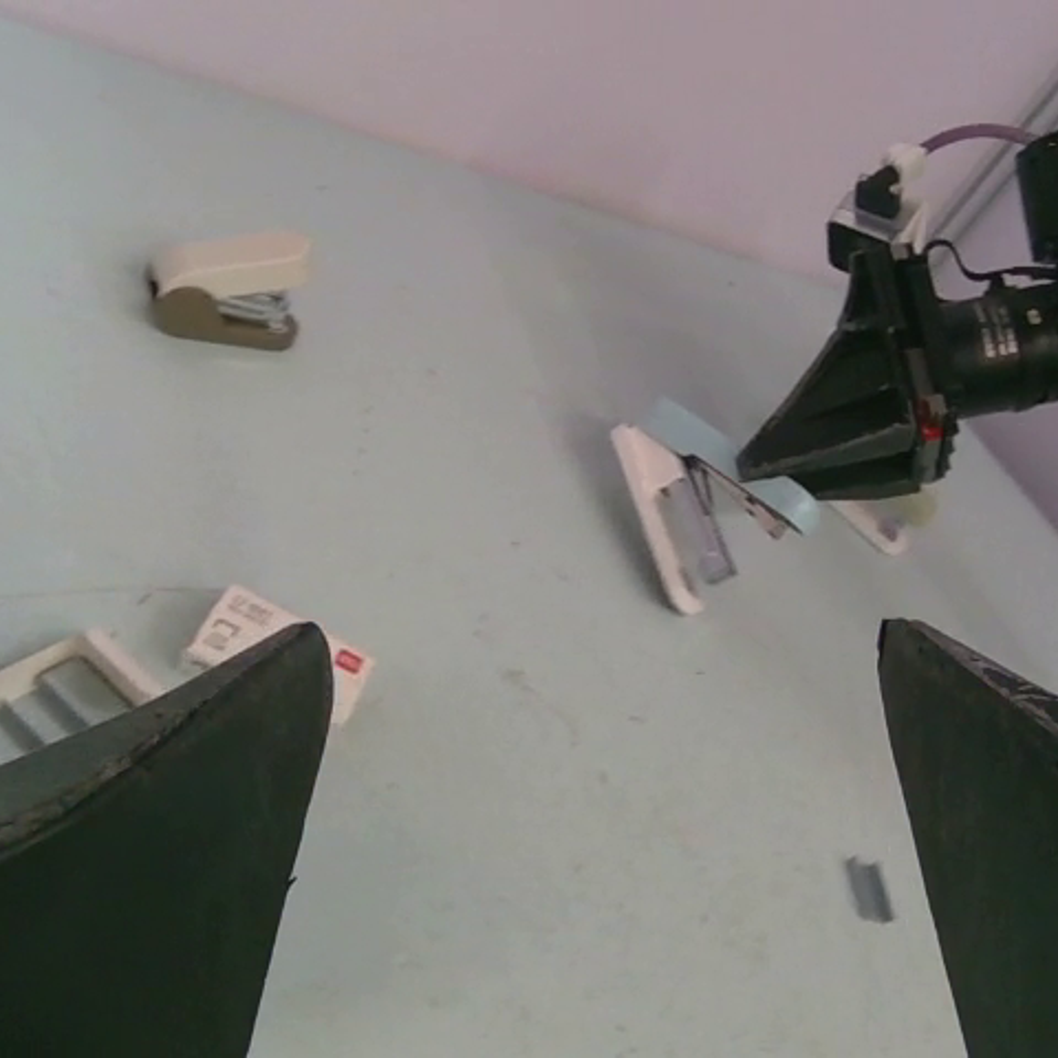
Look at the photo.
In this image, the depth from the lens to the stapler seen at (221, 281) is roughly 15.8 in.
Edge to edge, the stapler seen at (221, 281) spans 2.2 in.
